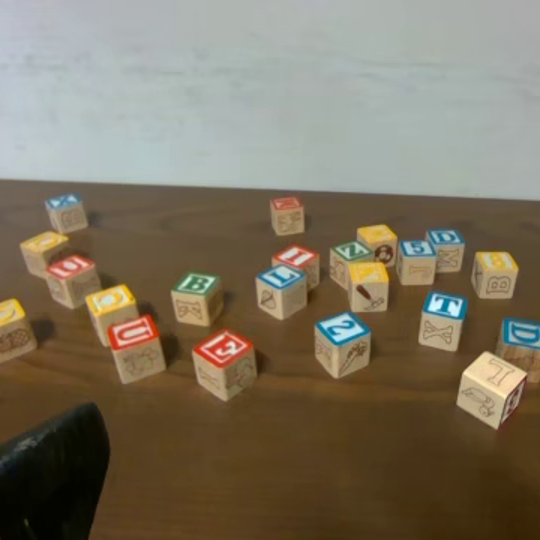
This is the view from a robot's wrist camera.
If the robot picked up the red-lettered cube at (224, 354), which horizontal direction would it need to carry it to reach the blue-lettered cube at (341, 339)?
=> right
Is the width of the blue-lettered cube at (341, 339) too great for fingers that open to 2 cm?
=> yes
